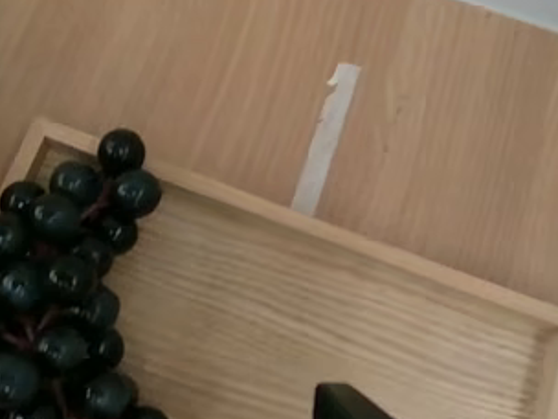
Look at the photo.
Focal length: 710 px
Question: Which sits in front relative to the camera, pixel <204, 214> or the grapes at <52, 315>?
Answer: The grapes at <52, 315>

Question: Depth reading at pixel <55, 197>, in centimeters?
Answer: ~27.5 cm

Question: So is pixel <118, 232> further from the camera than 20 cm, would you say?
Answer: Yes

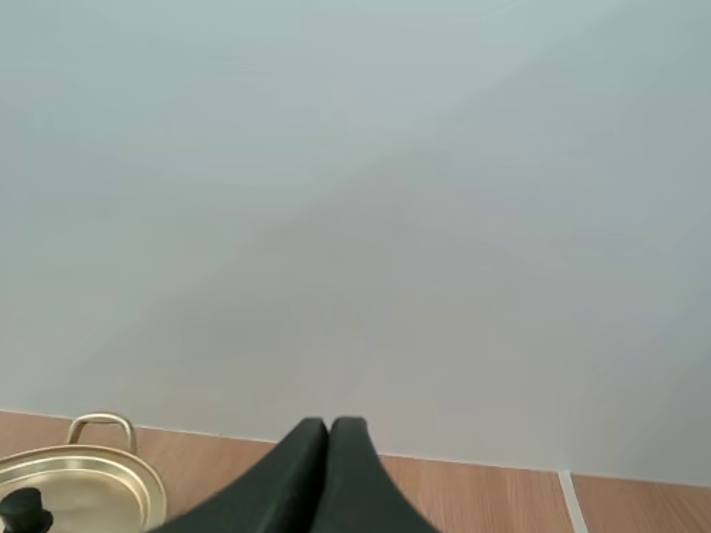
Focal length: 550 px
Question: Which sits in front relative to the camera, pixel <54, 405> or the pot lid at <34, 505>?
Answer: The pot lid at <34, 505>

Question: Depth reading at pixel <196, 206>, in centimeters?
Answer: ~48.3 cm

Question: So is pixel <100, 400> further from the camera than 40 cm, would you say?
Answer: Yes

